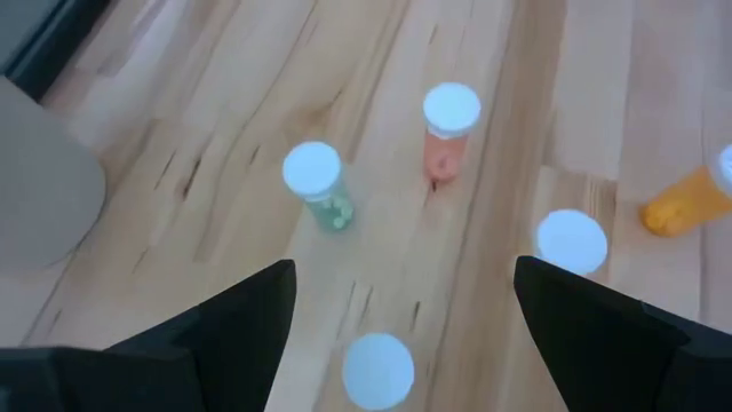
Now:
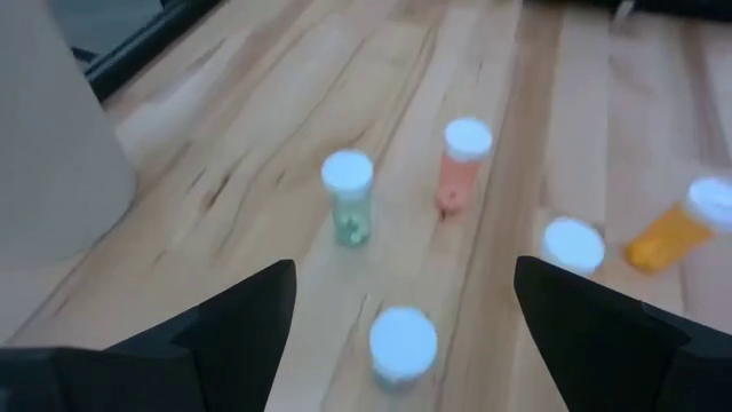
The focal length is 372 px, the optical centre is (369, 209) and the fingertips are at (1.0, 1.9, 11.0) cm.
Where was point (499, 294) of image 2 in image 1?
[495, 269]
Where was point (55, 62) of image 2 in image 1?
out of view
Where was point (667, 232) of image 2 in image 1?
[689, 197]
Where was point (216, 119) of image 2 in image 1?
[179, 88]
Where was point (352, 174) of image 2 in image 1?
[319, 172]
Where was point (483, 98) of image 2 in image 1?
[479, 34]
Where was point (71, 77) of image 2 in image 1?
out of view
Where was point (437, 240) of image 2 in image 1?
[428, 215]
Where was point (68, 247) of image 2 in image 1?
[53, 253]
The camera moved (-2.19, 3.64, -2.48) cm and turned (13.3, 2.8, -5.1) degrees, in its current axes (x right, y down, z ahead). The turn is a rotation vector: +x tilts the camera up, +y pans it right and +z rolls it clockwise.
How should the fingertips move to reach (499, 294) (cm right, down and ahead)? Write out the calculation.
In image 1: (495, 269)
Lens distortion: small
Corrected for the turn = (495, 269) rotated by (-13.3, -2.8, 5.1) degrees = (473, 372)
Shift in y = 372 - 294 = 78 px
Pixels from centre = 372 - 209 = 163 px
Depth = (focal length · move down - pixels from centre · move ahead) / shift = (372 · 3.64 - 163 · (-2.48)) / 78 = (1354.08 - (-404.24)) / 78 = 1758.32 / 78 = 22.5 cm
Right of the camera = (x - centre x) · depth / focal length = (499 - 369) · 22.5 / 372 = 7.9 cm
Down from the camera = (y - centre y) · depth / focal length = (294 - 209) · 22.5 / 372 = 5.1 cm
From the fingertips = (right, down, depth) - fingertips = (7.9, 5.1, 22.5) - (1.0, 1.9, 11.0) = (6.9, 3.2, 11.5) cm
Between the fingers? no
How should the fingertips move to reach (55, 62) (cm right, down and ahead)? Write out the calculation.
In image 1: out of view, so can't triangulate
Depth ≈ 17.7 cm
Right of the camera ≈ -15.2 cm
Down from the camera ≈ -7.1 cm
From the fingertips = (right, down, depth) - fingertips = (-15.2, -7.1, 17.7) - (1.0, 1.9, 11.0) = (-16.2, -9.0, 6.7) cm
Between the fingers? no
